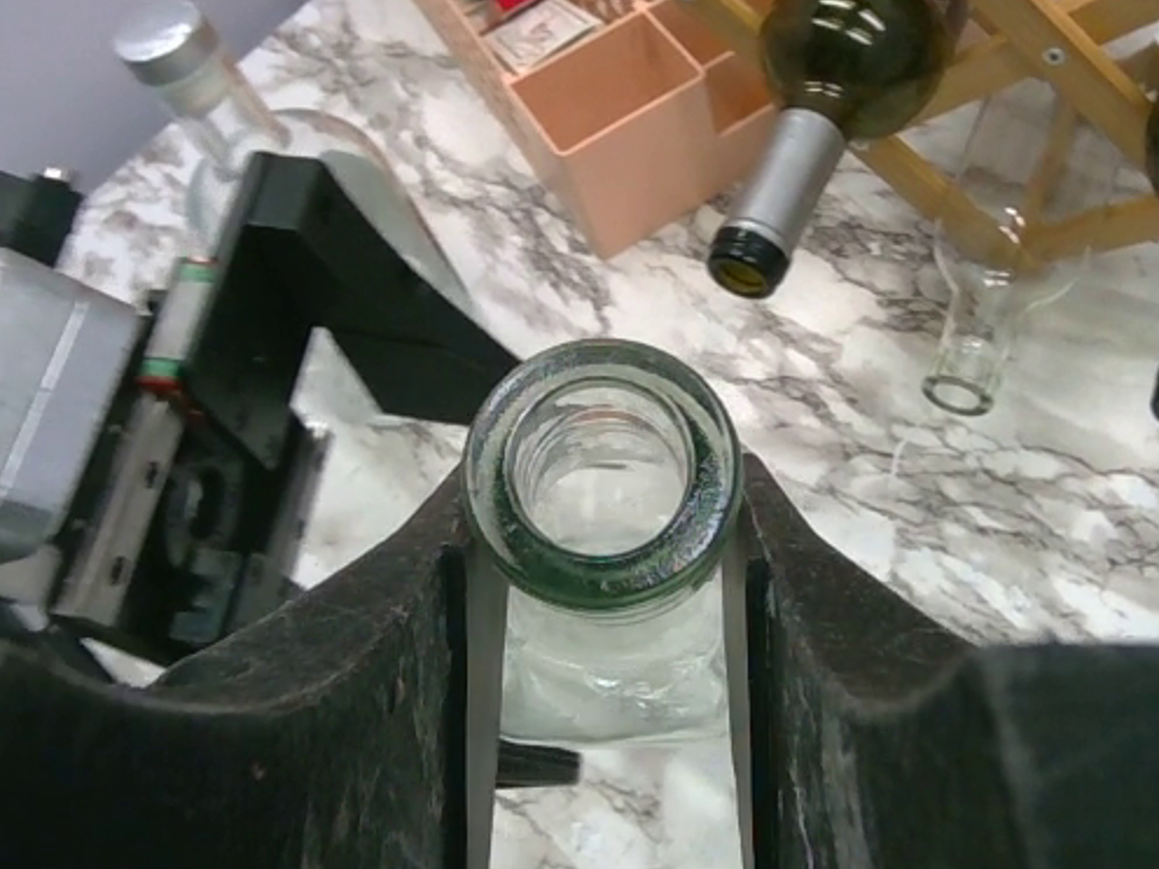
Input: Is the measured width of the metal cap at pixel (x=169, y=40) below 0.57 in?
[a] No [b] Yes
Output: a
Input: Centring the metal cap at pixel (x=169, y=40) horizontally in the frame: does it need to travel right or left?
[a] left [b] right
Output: b
